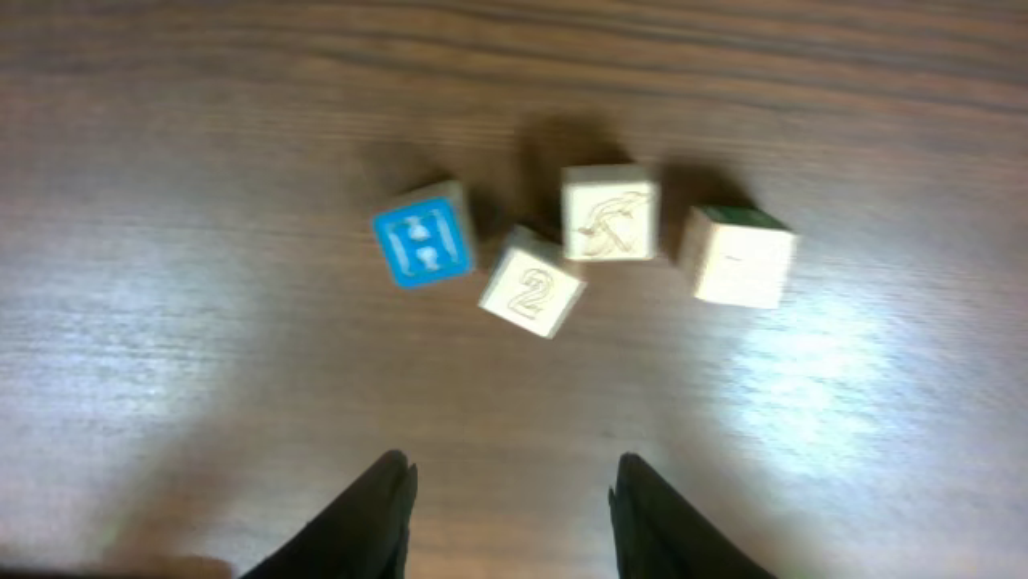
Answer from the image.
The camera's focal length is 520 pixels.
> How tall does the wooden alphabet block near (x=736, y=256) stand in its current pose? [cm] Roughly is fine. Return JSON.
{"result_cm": 3}
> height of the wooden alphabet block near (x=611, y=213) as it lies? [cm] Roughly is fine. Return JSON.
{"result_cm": 3}
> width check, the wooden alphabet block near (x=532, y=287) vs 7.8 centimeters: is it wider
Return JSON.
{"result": false}
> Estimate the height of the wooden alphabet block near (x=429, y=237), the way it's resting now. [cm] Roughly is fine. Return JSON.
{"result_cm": 4}
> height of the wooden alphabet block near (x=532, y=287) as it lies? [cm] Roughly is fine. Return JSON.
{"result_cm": 2}
